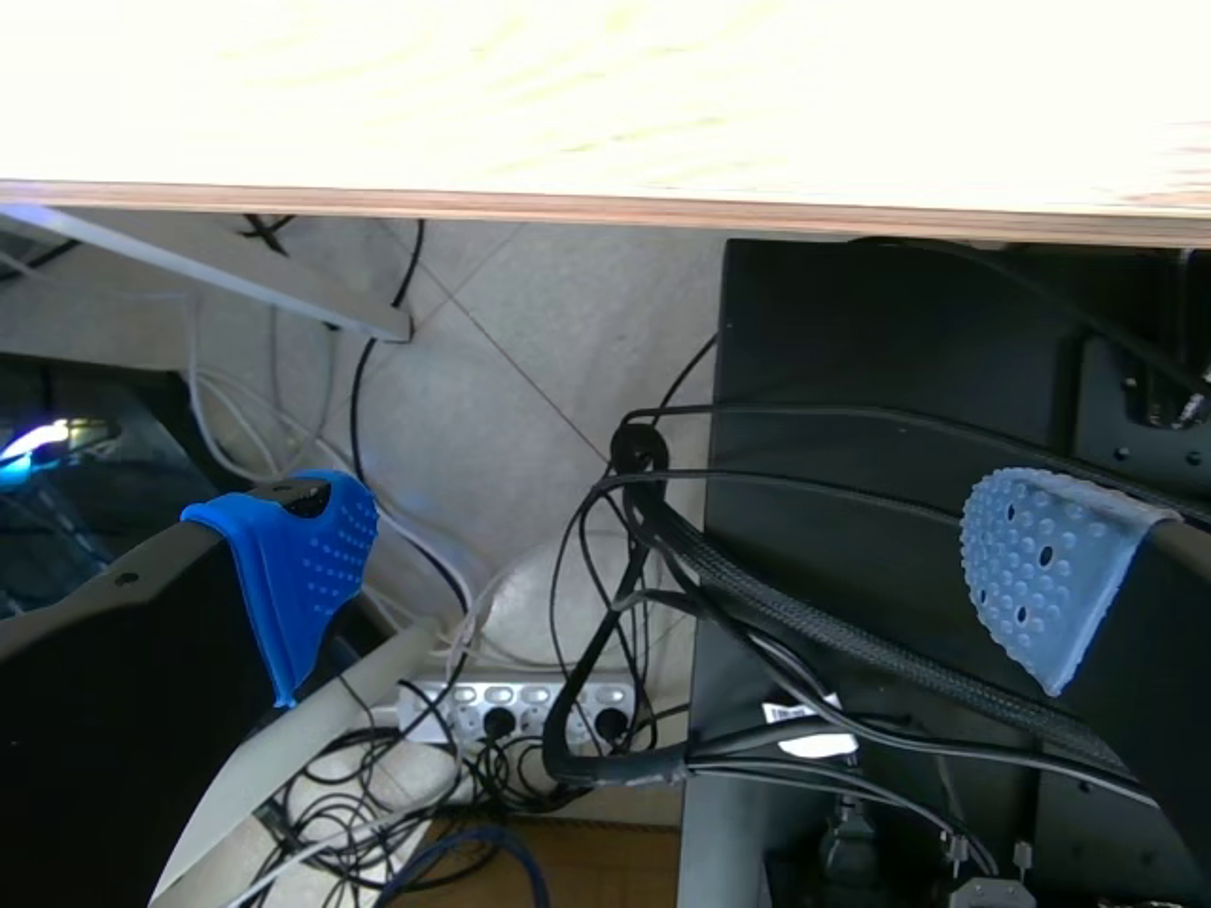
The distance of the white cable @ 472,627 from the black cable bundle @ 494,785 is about 18.5 cm.
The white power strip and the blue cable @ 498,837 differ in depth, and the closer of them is the blue cable.
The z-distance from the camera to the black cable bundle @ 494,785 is 85.6 cm.
